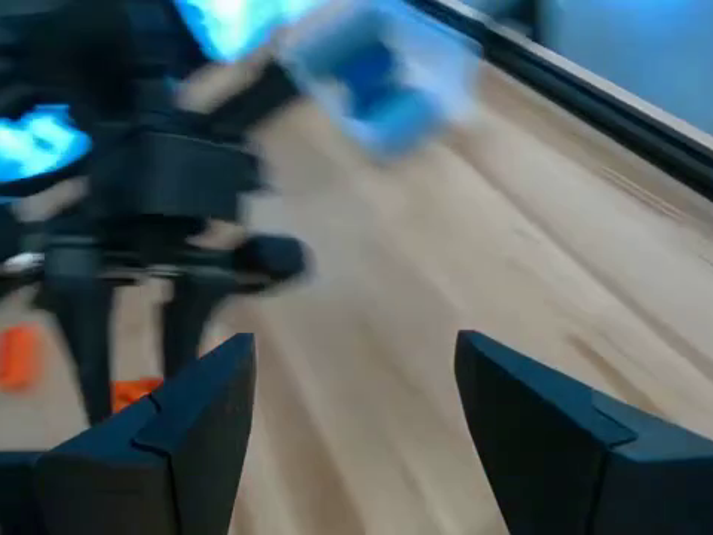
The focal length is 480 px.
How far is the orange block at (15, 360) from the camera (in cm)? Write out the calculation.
Real size ≈ 7.0 cm
Edge pixels: (13, 390), (19, 325)
Size in pixels = √((19 − 13)² + (390 − 325)²) = 65 px
Distance from the camera = focal length × real size / size in pixels = 480 × 7.0 / 65 = 51.7 cm
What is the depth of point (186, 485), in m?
0.065
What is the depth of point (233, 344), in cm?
9.8
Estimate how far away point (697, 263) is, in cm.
32.0
